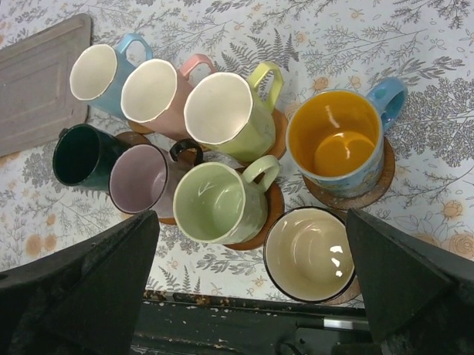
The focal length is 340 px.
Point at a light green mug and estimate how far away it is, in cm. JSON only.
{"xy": [219, 204], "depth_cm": 42.3}
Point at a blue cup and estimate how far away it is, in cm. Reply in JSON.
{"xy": [101, 71], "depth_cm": 45.1}
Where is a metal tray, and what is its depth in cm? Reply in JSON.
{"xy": [25, 106], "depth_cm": 67.3}
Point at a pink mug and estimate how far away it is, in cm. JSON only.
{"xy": [157, 88], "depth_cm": 41.3}
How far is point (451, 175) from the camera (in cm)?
36.8
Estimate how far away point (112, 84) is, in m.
0.426
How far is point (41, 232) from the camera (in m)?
0.581
